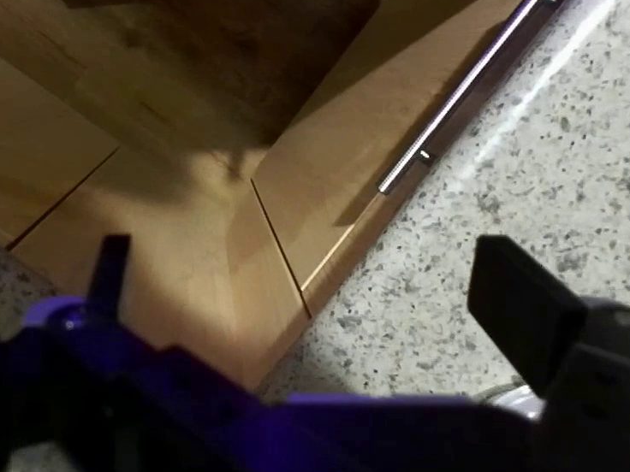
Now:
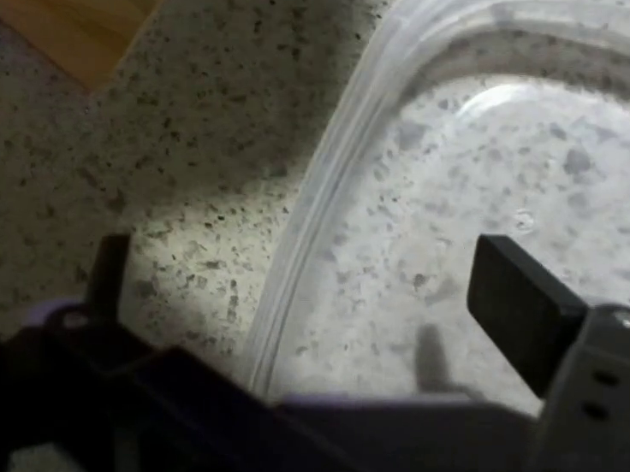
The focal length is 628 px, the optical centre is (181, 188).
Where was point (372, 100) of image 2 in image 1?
hidden
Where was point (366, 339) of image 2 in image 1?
out of view
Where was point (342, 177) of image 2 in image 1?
hidden
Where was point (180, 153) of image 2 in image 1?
hidden
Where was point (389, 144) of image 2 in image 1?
hidden
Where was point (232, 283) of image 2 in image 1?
out of view
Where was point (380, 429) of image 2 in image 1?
on the gripper
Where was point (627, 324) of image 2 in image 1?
on the gripper
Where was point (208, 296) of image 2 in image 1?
out of view
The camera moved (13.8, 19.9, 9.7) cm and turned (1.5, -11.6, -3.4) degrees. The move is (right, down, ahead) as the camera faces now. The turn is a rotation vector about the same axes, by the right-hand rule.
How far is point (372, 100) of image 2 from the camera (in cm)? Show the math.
Same point in image 1: hidden, so can't triangulate
Depth by eye ≈ 24.5 cm
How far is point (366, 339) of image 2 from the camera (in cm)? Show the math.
Same point in image 1: out of view, so can't triangulate
Depth by eye ≈ 26.4 cm
